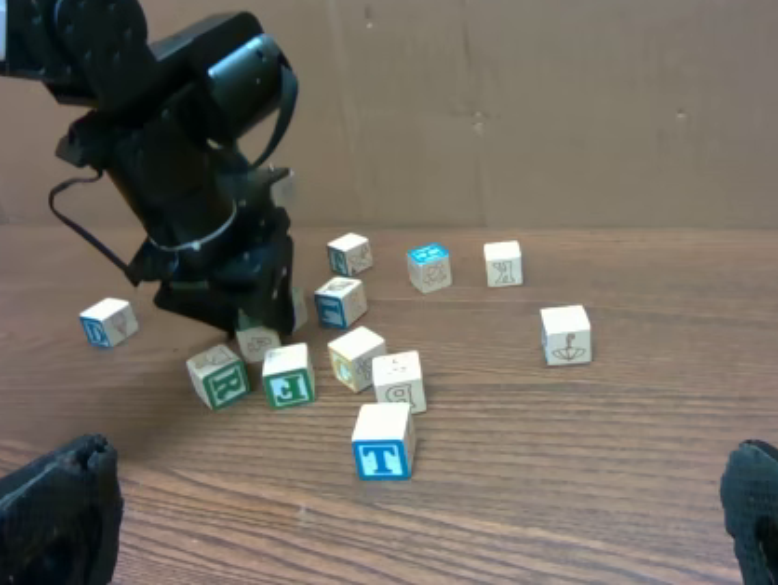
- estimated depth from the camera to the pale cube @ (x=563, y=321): 16.2 inches.
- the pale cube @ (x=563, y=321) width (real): 1.3 inches.
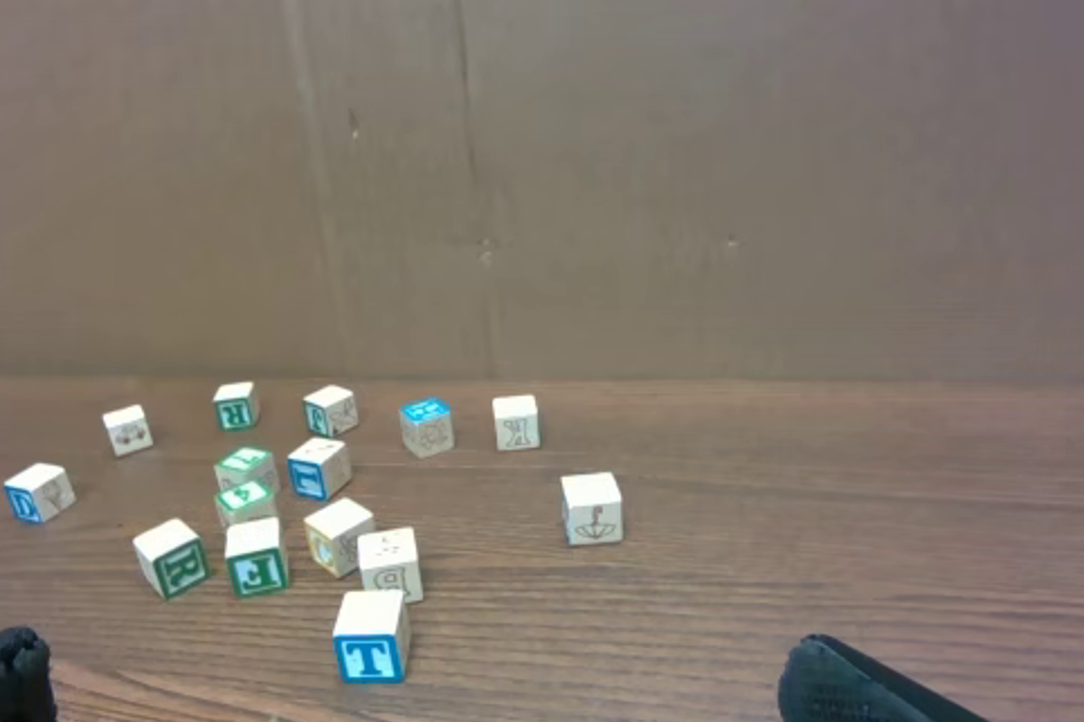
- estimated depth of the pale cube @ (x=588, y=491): 16.2 inches.
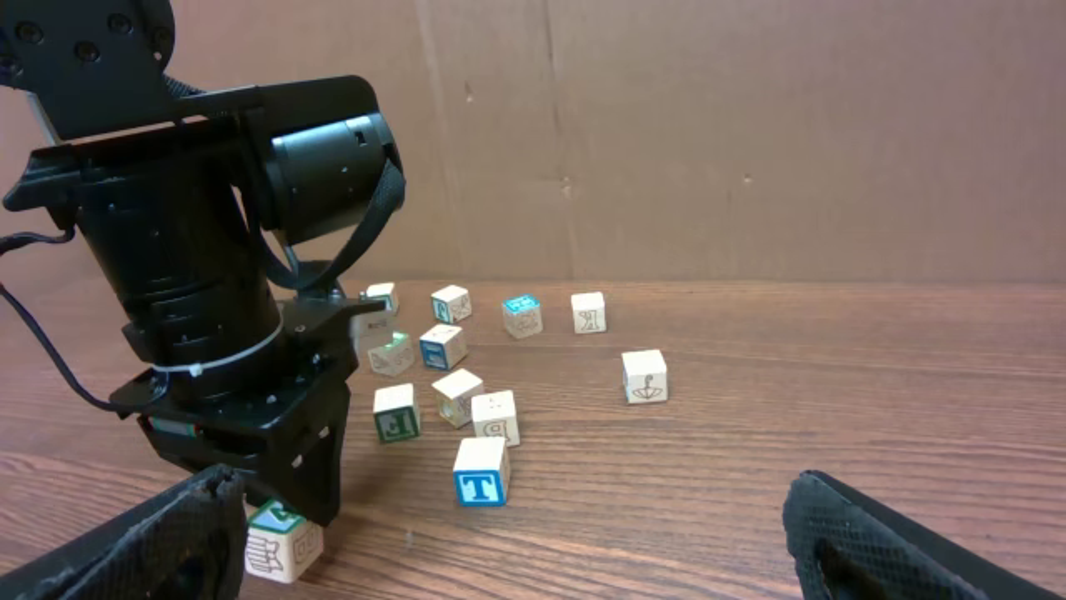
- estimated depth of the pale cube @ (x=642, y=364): 16.2 inches.
